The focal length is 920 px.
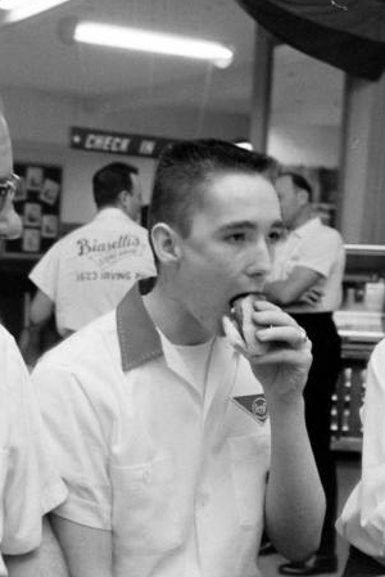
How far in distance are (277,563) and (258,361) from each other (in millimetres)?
2470

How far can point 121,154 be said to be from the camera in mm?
10664

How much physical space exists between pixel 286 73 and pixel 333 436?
10.7 ft

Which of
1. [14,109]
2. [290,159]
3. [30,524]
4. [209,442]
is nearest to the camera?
[30,524]

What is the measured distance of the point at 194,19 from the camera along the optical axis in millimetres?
8403

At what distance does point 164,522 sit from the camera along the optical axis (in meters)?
1.65

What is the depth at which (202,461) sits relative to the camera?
172 cm

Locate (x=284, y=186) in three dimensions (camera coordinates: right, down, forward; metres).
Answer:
(0.48, -0.53, 4.89)

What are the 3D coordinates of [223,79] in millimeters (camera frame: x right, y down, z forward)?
(356, -2391, 10763)

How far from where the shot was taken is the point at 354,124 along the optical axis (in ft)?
22.5

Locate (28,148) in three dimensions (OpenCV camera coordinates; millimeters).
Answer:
(-2067, -1760, 11666)

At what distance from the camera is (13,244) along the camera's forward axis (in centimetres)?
952

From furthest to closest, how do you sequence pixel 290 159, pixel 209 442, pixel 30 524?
pixel 290 159
pixel 209 442
pixel 30 524

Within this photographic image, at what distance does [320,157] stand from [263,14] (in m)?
2.60

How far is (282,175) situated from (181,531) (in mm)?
3527

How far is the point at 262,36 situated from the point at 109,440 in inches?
237

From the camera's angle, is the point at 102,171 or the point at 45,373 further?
the point at 102,171

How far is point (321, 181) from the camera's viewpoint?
732cm

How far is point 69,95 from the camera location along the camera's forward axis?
11.7 m

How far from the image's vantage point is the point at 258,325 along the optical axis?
1564 mm

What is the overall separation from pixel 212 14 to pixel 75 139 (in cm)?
234

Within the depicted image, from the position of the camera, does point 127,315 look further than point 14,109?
No
